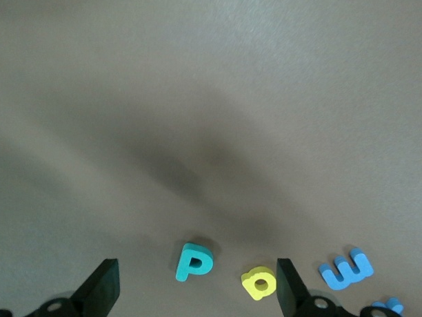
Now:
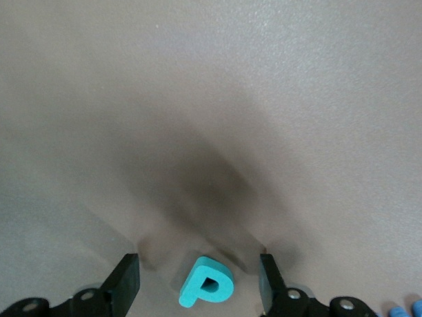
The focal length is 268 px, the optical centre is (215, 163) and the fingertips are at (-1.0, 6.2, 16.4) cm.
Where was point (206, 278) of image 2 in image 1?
[191, 258]
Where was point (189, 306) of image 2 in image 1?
[184, 280]
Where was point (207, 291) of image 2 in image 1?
[194, 267]
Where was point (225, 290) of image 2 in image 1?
[207, 265]
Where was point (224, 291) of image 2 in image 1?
[206, 265]
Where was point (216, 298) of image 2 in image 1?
[201, 271]
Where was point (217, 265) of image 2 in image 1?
[199, 248]
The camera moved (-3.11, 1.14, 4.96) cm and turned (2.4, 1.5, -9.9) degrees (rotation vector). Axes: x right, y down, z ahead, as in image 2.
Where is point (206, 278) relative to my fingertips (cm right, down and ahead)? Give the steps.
In image 1: (191, 258)
Lens distortion: small
With the camera's turn undone = (191, 258) rotated by (-2.4, -1.5, 9.9) degrees = (166, 265)
Disparity in x = 166 - 206 = -40 px
Pixels from centre = 166 - 215 = -49 px
Depth = (focal length * move right - pixels from centre * move ahead) / disparity = (268 * (-3.11) - (-49) * 4.96) / (-40) = (-833.48 - (-243.04)) / (-40) = -590.44 / (-40) = 14.8 cm
Right of the camera = (x - centre x) * depth / focal length = (206 - 215) * 14.8 / 268 = -0.5 cm
Down from the camera = (y - centre y) * depth / focal length = (278 - 163) * 14.8 / 268 = 6.4 cm
From the fingertips = (right, down, depth) - fingertips = (-0.5, 6.4, 14.8) - (-1.0, 6.2, 16.4) = (0.5, 0.2, -1.6) cm
If I closed now, would that point be between the fingertips? yes
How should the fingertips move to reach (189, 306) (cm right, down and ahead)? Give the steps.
In image 1: (184, 280)
Lens distortion: small
With the camera's turn undone = (184, 280) rotated by (-2.4, -1.5, 9.9) degrees = (155, 286)
Disparity in x = 155 - 189 = -34 px
Pixels from centre = 155 - 215 = -60 px
Depth = (focal length * move right - pixels from centre * move ahead) / disparity = (268 * (-3.11) - (-60) * 4.96) / (-34) = (-833.48 - (-297.6)) / (-34) = -535.88 / (-34) = 15.8 cm
Right of the camera = (x - centre x) * depth / focal length = (189 - 215) * 15.8 / 268 = -1.5 cm
Down from the camera = (y - centre y) * depth / focal length = (306 - 163) * 15.8 / 268 = 8.4 cm
From the fingertips = (right, down, depth) - fingertips = (-1.5, 8.4, 15.8) - (-1.0, 6.2, 16.4) = (-0.5, 2.2, -0.6) cm
If I closed now, would that point be between the fingertips? no
